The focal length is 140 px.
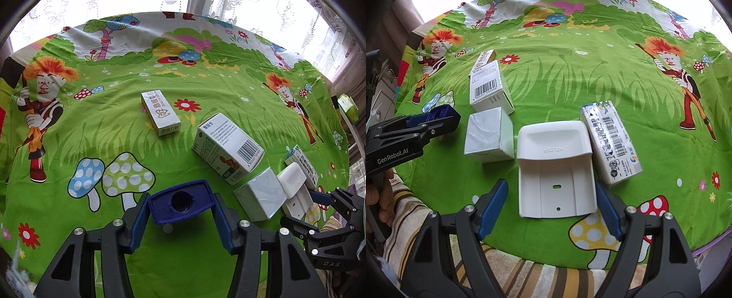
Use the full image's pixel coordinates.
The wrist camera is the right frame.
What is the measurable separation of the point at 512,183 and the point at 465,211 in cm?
6.3

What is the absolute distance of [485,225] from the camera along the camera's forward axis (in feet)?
0.217

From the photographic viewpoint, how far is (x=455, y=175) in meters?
0.137

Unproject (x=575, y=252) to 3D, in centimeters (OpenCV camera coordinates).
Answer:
(2.2, 9.9, 9.7)

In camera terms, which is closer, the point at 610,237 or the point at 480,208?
the point at 480,208

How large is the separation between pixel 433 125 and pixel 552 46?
0.746ft

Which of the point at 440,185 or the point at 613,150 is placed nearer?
the point at 613,150

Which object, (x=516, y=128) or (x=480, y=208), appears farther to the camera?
(x=516, y=128)

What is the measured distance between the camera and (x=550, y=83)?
0.172 meters

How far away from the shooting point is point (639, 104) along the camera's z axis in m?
0.147

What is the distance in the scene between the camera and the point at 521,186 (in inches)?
4.48

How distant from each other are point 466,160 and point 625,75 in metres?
0.241

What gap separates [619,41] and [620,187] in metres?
0.282

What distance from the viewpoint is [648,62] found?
184mm

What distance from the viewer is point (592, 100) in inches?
6.12

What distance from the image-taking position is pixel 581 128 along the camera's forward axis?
115mm

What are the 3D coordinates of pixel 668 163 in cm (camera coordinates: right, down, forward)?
(13.3, 2.4, 11.6)
